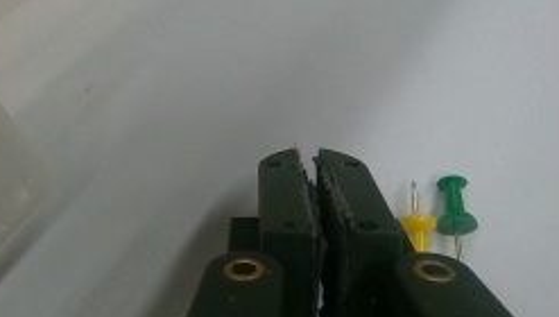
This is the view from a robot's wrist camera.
What depth does the camera see the green pushpin at (458, 213) at?
a. 24.4 centimetres
b. 11.9 centimetres
Answer:
b.
From the camera's point of view, which is nearer: the spot at (254, 127) or the spot at (96, 295)?
a. the spot at (254, 127)
b. the spot at (96, 295)
Answer:
b.
how far away is the spot at (213, 304) from the camera in this shot
a. 3.3 centimetres
b. 11.6 centimetres
c. 6.2 centimetres
Answer:
c.
What's the straight distance from the spot at (254, 127) over to the green pushpin at (458, 213)?
a. 3.8 centimetres
b. 5.6 centimetres
Answer:
b.
Which of the spot at (539, 234) or the spot at (523, 75) is the shorter distance from the camera?
a. the spot at (523, 75)
b. the spot at (539, 234)
Answer:
b.
